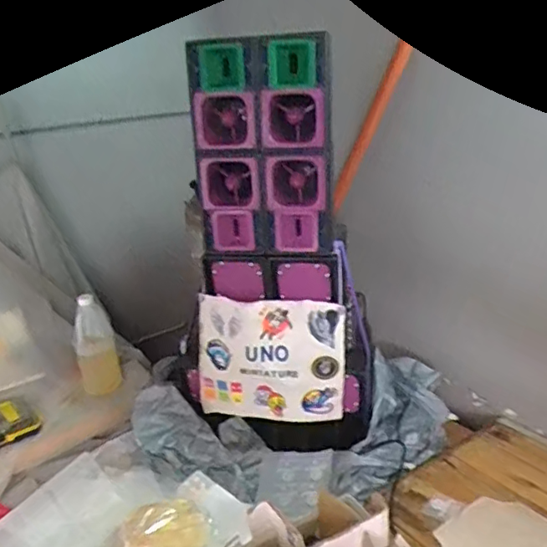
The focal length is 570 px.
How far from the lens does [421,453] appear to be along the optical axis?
3.597ft

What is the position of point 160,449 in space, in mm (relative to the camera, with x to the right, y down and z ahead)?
(-229, 356, 1145)

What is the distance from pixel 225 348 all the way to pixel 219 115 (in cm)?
44.0

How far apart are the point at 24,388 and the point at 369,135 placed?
0.943m

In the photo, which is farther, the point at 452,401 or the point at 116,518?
the point at 452,401

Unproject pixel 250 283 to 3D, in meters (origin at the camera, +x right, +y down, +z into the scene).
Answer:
(-0.044, 0.018, 1.089)

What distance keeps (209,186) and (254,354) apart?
1.074ft

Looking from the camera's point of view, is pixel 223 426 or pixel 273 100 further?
pixel 223 426

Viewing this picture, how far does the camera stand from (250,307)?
104.4cm

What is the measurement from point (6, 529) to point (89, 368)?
1.157 ft

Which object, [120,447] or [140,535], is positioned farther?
[120,447]

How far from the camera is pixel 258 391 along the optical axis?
1126 millimetres

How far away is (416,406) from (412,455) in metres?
0.151

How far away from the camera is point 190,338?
1.199 meters

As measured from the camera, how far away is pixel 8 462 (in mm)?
1115

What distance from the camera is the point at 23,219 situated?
142.8 centimetres

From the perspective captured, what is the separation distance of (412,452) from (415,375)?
224 millimetres

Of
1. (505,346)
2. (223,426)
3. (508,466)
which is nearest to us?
(508,466)

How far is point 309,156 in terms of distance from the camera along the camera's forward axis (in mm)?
977

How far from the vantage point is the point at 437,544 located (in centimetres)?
90.0

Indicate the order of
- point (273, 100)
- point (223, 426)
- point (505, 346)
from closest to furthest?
point (273, 100) < point (223, 426) < point (505, 346)

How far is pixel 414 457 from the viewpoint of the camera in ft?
3.542

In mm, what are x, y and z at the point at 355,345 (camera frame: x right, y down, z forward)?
(164, 142, 1125)
